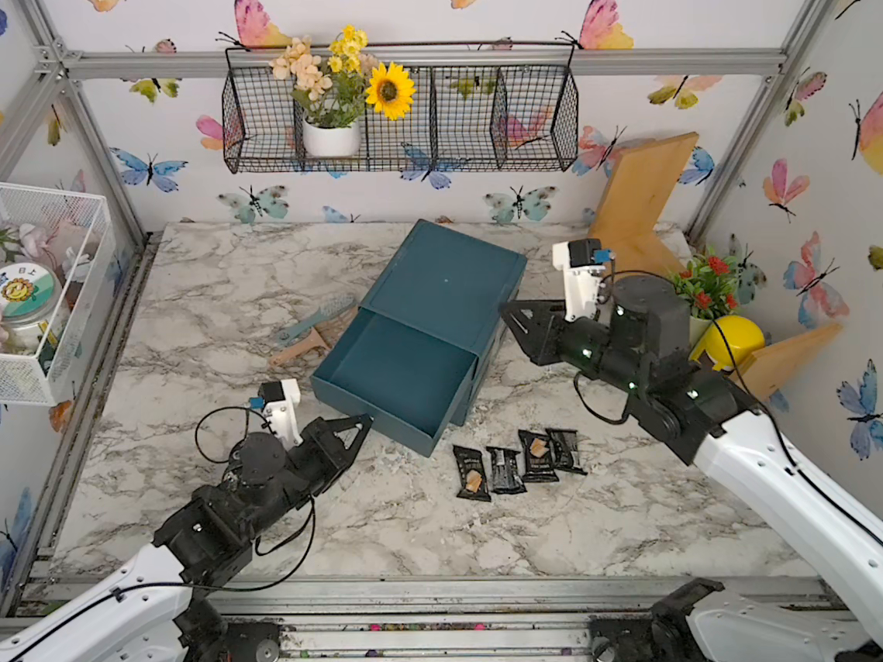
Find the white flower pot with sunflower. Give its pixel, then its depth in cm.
(343, 80), 87.5 cm
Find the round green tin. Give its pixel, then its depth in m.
(27, 291), 0.665 m
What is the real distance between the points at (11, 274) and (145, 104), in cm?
47.1
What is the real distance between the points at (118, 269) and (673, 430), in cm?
108.3
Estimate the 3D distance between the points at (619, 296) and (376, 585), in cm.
54.6
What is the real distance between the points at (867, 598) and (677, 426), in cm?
17.1
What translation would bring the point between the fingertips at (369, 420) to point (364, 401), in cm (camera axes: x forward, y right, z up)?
-2.7, -0.5, 3.1
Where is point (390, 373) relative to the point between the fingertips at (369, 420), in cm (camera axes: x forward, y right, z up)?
4.1, 2.8, 5.7
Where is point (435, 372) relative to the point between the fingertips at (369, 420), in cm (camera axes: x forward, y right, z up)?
3.3, 8.9, 5.9
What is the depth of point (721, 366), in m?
0.85
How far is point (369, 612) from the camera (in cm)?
80.6
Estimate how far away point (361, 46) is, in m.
0.78
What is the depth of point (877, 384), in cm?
80.4
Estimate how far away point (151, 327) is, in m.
1.09
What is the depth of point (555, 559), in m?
0.83
